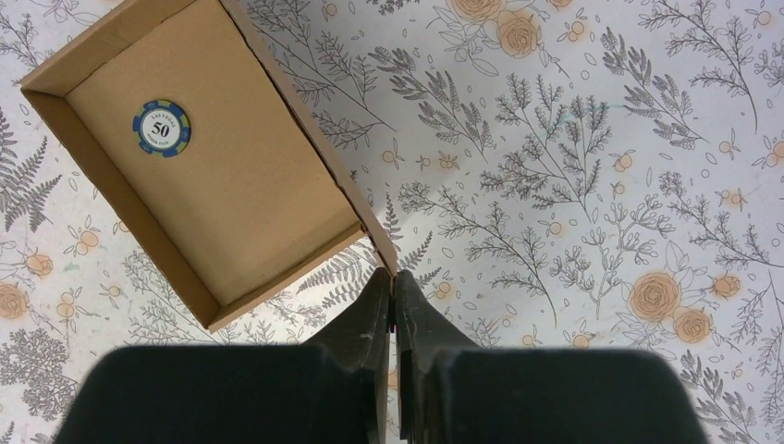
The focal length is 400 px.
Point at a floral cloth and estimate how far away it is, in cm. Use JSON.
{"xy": [554, 129], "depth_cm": 28.8}
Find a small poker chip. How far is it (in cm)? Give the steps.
Position in the image: (162, 124)
Opposite edges: (152, 101), (172, 156)
Apparent span = sqrt((172 - 152)^2 + (156 - 101)^2) = 59 px
Real span ≈ 3.9 cm
Distance from the camera = focal length * real span / apparent span = 400 * 3.9 / 59 = 26.4 cm
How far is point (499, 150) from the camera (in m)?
0.290
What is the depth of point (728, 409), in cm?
32.2
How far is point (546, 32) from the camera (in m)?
0.278
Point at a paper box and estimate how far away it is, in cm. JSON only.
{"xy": [240, 210], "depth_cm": 28.9}
